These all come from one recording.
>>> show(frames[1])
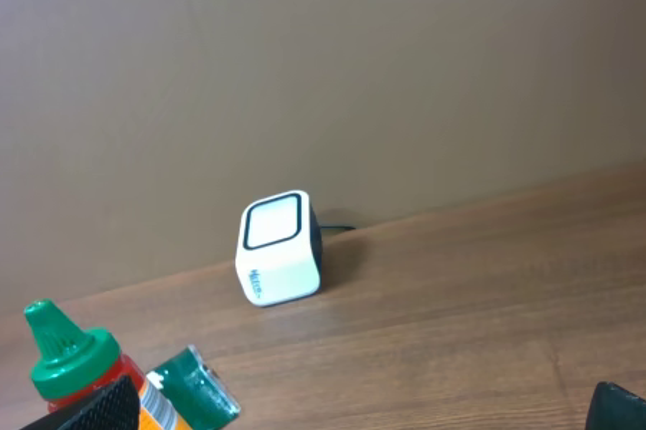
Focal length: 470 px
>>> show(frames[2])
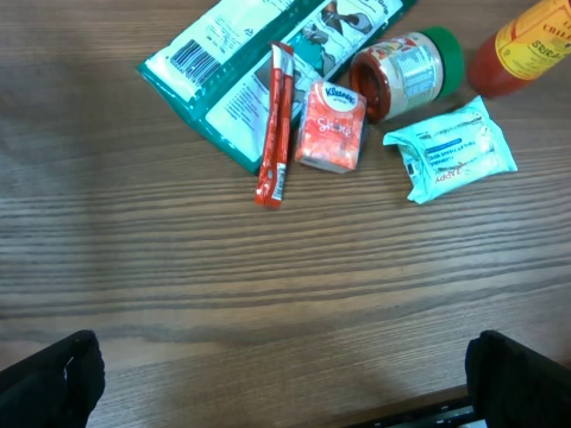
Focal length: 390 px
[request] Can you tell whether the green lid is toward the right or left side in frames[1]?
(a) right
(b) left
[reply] (b)
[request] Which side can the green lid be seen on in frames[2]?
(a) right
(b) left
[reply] (a)
